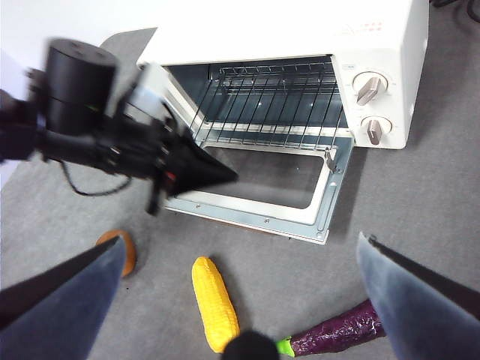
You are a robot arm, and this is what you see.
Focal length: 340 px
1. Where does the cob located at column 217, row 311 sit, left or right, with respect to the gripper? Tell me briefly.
From what I can see, left.
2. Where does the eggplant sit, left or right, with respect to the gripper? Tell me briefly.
From what I can see, right.
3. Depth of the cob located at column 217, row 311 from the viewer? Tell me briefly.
Approximately 435 mm.
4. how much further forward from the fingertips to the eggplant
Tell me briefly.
Approximately 177 mm.
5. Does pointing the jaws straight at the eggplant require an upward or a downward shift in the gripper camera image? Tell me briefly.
Down in the wrist-cam view.
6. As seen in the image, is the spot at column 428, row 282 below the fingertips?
Yes.
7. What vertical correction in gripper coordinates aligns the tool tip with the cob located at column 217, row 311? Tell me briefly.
It's 244 mm down.
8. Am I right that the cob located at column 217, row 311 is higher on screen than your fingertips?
No.
